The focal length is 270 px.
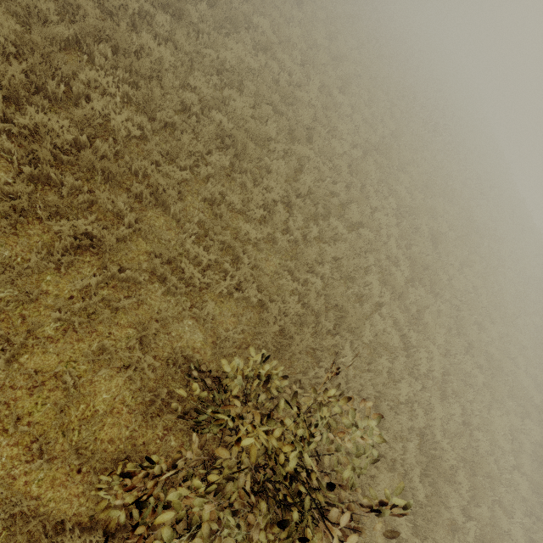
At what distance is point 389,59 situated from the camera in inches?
798

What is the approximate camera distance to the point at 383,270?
864 centimetres

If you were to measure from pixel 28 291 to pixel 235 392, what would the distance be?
124 inches

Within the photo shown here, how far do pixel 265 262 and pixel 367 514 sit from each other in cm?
454

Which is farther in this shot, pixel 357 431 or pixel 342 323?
pixel 342 323

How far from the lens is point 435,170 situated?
1684 centimetres

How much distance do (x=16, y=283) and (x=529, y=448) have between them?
14.1 metres

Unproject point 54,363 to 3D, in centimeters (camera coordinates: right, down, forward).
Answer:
(-292, 124, 366)

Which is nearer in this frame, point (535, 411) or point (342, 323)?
point (342, 323)

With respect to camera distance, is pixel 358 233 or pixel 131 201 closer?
pixel 131 201

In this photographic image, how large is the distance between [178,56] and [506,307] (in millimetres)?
17475

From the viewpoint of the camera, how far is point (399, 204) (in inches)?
448

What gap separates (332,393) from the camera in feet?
9.34

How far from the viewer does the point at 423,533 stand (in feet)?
18.0

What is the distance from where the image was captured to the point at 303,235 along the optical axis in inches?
299

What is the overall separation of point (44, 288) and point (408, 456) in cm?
766

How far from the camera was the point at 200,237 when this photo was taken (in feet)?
18.8

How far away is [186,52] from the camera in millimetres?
7531

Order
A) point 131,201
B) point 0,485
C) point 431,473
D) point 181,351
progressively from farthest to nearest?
point 431,473, point 131,201, point 181,351, point 0,485

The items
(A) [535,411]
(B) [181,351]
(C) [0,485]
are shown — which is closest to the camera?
(C) [0,485]

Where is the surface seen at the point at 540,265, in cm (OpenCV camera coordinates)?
(2175, -45, 2192)

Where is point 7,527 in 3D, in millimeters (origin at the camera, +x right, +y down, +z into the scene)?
(-2848, 2757, 2926)

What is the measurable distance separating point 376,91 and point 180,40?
40.1 feet
